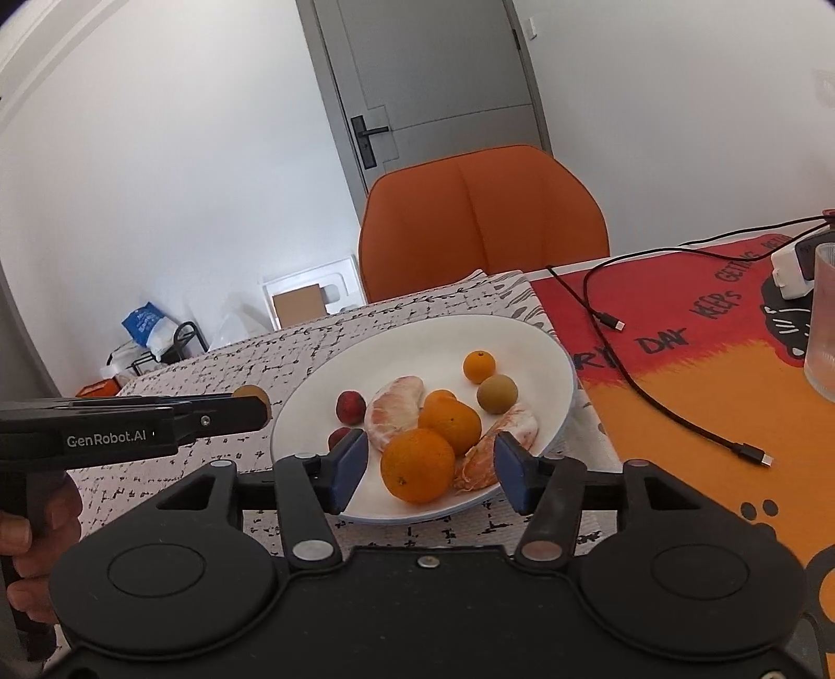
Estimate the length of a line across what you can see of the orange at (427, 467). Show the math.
True size ≈ 4.0 cm
Edges: (380, 462), (455, 471)
Size in the image = √((455 − 380)² + (471 − 462)²) = 76 px
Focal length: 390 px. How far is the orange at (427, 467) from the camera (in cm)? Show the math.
Distance from the camera = focal length × true size ÷ size in the image = 390 × 4.0 ÷ 76 = 20.5 cm
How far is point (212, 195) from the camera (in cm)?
151.3
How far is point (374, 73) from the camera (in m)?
1.312
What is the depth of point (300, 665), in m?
0.033
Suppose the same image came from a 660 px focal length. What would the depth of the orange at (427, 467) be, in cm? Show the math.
Distance from the camera = focal length × true size ÷ size in the image = 660 × 4.0 ÷ 76 = 34.7 cm
